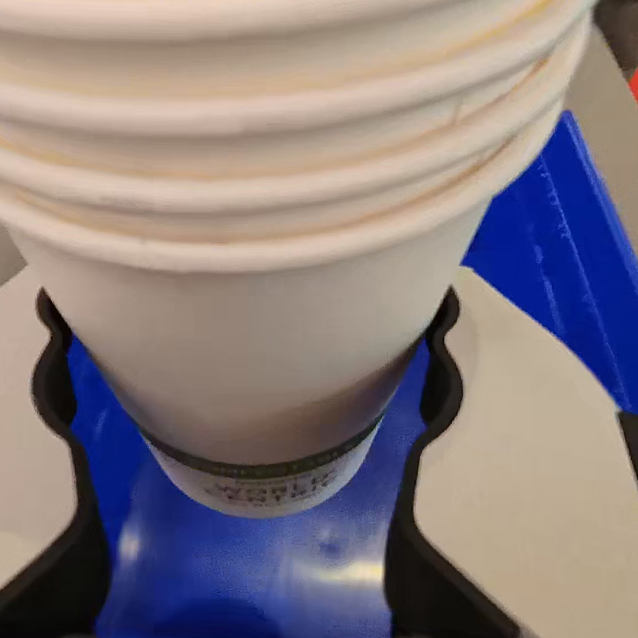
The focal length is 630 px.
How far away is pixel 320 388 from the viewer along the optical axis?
9.5 cm

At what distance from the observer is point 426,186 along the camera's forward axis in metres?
0.067

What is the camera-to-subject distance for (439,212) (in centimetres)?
6.8

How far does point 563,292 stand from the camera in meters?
0.299

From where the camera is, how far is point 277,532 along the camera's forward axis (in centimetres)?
27.8

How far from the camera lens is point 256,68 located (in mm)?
49

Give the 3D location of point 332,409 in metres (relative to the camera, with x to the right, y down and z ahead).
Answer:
(0.001, 0.015, 0.104)

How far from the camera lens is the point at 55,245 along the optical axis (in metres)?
0.064

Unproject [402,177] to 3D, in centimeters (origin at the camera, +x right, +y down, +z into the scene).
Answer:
(0.7, -1.3, 6.0)

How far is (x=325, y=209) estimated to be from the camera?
0.062m

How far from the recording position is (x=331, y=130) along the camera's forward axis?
0.056m
